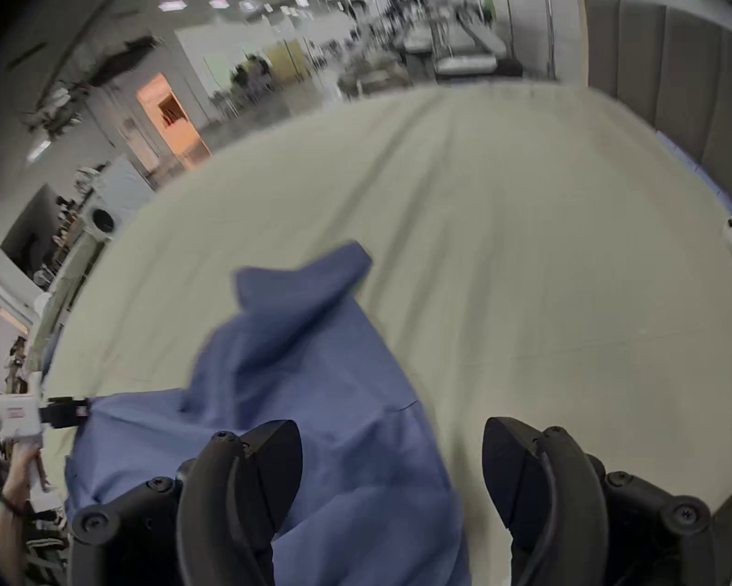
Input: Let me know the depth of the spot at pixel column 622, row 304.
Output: I'd say 13.6 cm.
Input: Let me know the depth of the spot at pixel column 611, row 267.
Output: I'd say 15.4 cm.
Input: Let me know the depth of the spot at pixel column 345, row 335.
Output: I'd say 18.7 cm.
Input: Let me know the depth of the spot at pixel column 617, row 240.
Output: I'd say 16.5 cm.
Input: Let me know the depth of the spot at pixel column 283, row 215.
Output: I'd say 32.5 cm.
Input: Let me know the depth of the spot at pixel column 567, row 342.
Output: I'd say 13.9 cm.
